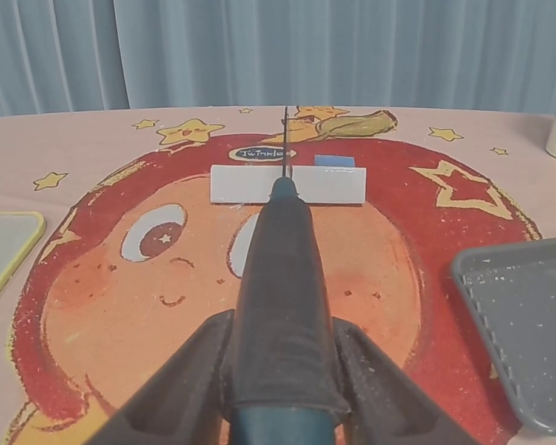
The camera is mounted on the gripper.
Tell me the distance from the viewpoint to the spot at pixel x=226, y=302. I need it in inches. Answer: The camera is 6.7 in from the spot at pixel x=226, y=302.
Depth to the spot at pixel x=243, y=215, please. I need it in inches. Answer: About 9.0 in from the camera.
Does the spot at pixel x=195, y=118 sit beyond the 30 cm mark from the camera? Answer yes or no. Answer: yes
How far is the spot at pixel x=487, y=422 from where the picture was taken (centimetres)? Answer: About 10.7 cm.
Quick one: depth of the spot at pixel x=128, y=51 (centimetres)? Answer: Looks like 80.4 cm.
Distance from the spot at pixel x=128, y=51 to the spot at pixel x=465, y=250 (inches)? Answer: About 39.2 in.
